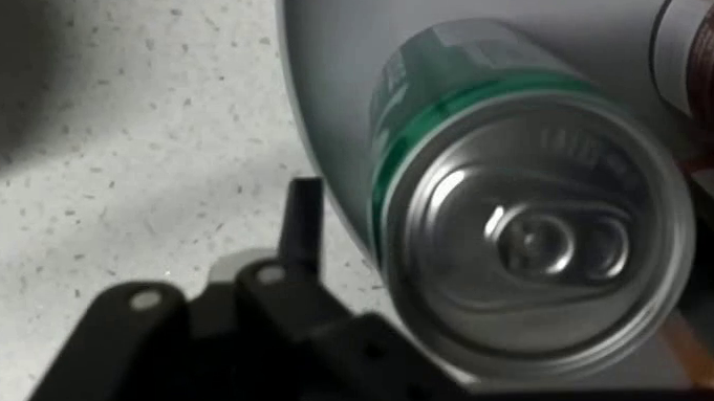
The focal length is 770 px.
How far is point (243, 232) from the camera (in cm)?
25.0
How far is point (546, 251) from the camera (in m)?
0.136
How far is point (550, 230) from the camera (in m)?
0.135
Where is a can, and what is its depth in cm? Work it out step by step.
Pixel: (532, 229)
Endpoints: (371, 197), (690, 200)
Size in the image = √((690 - 371)² + (200 - 197)²) = 319 px
Actual size ≈ 5.6 cm
Depth = focal length × actual size / size in the image = 770 × 5.6 / 319 = 13.5 cm
